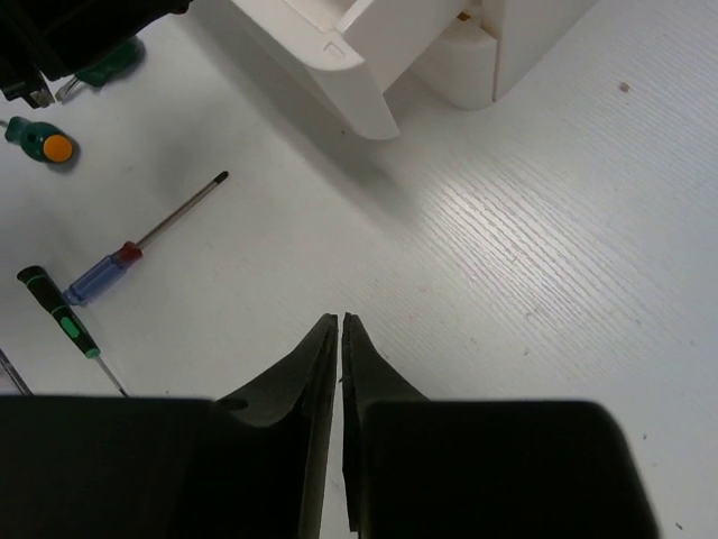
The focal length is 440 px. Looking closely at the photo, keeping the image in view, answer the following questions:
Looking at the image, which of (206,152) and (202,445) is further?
(206,152)

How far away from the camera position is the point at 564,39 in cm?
28.8

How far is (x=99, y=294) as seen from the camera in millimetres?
368

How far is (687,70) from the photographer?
268 mm

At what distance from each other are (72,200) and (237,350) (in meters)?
0.208

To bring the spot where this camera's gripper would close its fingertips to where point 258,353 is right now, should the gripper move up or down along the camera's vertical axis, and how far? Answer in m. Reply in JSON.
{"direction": "down", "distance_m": 0.041}

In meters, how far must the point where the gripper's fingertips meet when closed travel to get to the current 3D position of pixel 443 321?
0.159

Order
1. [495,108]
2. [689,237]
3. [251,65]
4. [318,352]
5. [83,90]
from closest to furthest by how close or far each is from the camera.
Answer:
[318,352] < [689,237] < [495,108] < [251,65] < [83,90]

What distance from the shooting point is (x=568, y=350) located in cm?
27.4

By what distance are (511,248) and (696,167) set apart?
11.8cm

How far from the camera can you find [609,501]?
0.030 meters

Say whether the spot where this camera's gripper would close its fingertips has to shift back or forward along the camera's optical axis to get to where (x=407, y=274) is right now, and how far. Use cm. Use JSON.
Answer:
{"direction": "forward", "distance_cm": 15.4}

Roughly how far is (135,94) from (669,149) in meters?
0.405

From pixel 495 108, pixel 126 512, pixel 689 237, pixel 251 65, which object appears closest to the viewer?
pixel 126 512

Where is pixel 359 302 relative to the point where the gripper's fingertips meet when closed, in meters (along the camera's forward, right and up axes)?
(0.161, 0.006, -0.002)

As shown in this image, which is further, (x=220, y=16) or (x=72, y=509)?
(x=220, y=16)

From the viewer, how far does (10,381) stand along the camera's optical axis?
0.384 metres

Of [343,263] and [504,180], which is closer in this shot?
[504,180]

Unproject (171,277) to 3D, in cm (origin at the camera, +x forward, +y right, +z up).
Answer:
(35.1, -15.1, -0.1)

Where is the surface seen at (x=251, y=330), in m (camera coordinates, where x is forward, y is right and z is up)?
(0.330, -0.081, -0.041)

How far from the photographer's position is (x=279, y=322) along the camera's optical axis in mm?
325

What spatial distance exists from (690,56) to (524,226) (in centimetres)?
14.2

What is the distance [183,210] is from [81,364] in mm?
159

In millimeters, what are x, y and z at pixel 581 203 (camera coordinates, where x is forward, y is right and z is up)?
(278, 142, 46)

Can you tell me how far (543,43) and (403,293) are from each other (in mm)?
182

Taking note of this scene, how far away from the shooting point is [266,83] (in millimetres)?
341

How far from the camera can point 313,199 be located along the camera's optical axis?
32.5 centimetres
